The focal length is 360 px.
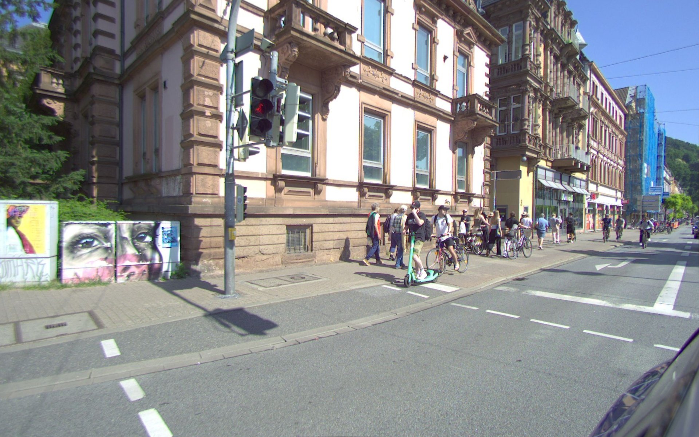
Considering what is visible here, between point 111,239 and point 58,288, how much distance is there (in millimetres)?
1135

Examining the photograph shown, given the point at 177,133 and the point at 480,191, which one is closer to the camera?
the point at 177,133

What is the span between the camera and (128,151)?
447 inches

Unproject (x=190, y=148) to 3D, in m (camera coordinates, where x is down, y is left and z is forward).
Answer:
(-1.37, 3.33, 7.80)

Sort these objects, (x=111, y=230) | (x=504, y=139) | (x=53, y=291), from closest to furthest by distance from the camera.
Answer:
(x=53, y=291) < (x=111, y=230) < (x=504, y=139)

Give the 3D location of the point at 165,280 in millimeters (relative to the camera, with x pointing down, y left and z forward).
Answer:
(1292, 3641, 7330)

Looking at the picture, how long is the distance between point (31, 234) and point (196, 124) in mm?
3525

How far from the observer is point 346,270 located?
915 cm

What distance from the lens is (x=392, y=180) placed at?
12904 mm

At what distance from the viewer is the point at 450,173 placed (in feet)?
51.7

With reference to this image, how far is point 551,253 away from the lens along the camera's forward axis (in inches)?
572

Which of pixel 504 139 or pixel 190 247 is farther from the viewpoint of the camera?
pixel 504 139

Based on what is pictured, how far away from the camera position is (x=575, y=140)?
101 feet

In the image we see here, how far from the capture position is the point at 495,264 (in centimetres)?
1095

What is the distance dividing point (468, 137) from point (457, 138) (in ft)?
4.16

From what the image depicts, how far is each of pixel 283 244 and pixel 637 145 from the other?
62.9 meters

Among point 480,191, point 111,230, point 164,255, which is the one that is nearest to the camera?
point 111,230

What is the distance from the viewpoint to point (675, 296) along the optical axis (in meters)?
7.01

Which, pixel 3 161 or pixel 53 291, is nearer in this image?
pixel 53 291

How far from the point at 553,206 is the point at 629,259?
44.0 ft

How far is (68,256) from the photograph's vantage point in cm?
653

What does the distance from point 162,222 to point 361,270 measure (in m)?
5.08

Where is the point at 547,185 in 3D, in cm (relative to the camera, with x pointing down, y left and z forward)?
(-184, -1368, 2441)
